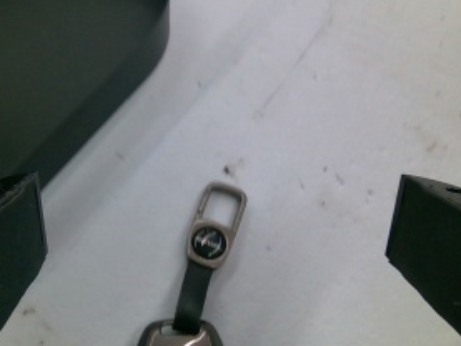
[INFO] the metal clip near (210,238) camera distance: 165 millimetres
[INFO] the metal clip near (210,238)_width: 19 millimetres
